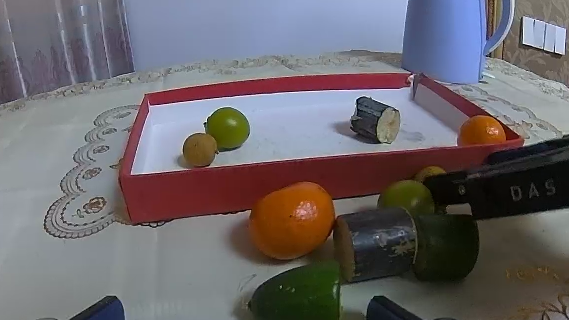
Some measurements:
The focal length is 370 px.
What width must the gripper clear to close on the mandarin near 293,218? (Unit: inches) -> About 1.8 in
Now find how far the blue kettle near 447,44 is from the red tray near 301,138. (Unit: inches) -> About 15.5 in
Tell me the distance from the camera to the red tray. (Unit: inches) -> About 12.8 in
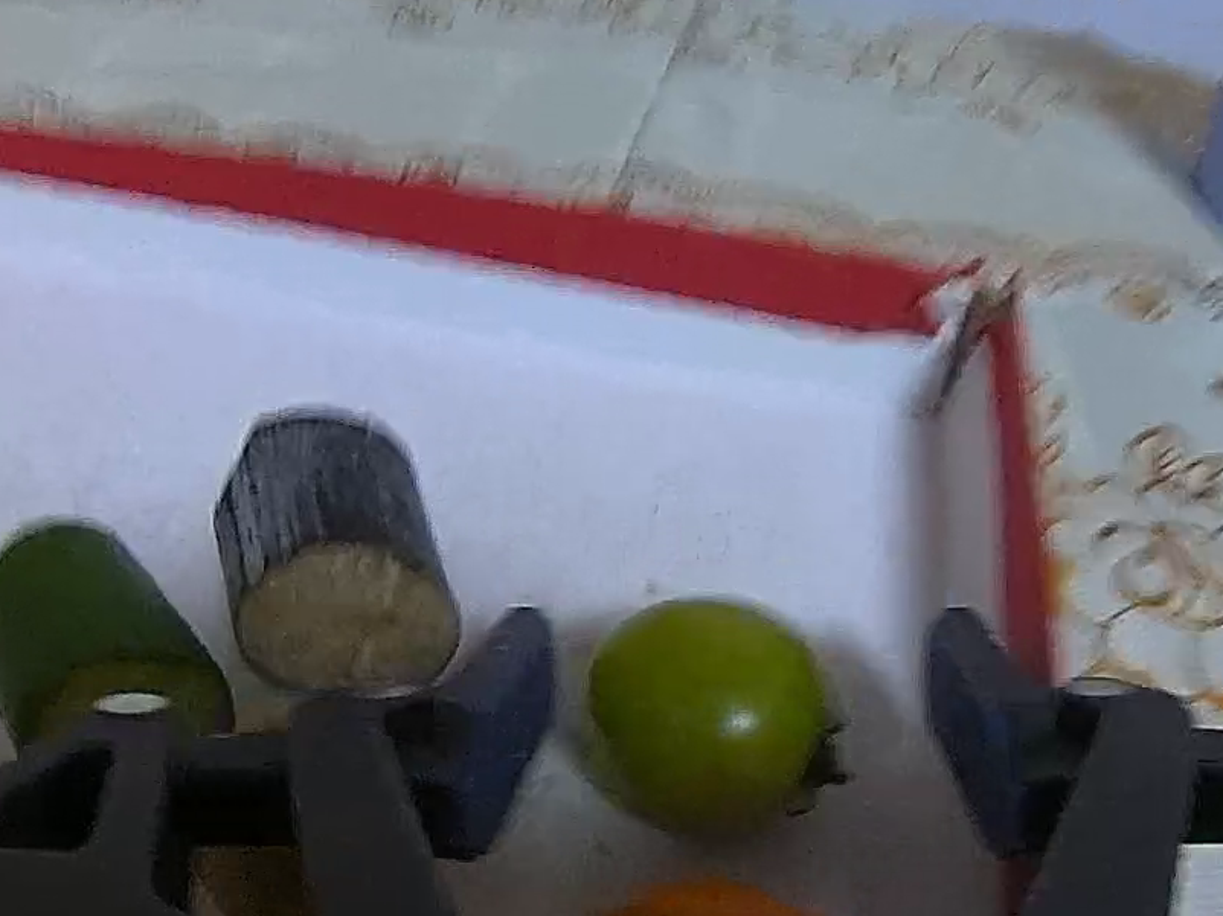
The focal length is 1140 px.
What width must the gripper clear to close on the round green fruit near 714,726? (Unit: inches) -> About 1.3 in
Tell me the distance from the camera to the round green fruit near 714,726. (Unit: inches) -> About 5.9 in
